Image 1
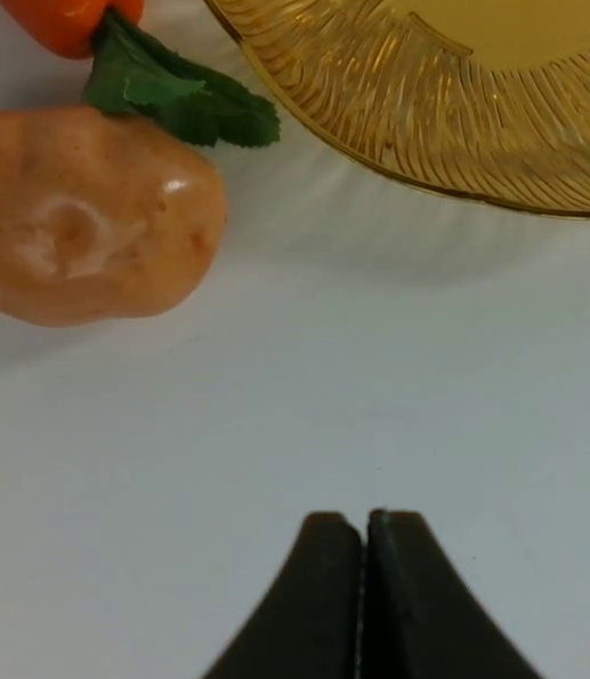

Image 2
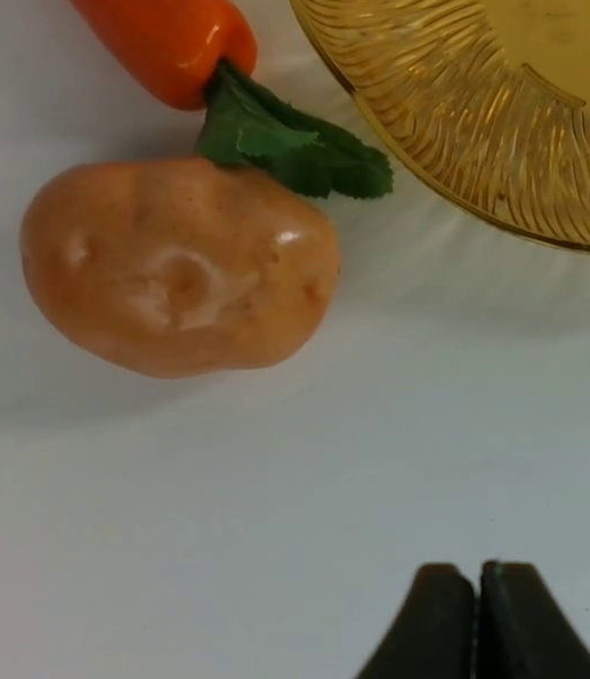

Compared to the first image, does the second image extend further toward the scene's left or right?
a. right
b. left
b
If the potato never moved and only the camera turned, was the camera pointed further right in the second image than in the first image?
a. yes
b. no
b
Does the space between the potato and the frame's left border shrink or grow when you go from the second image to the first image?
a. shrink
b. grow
a
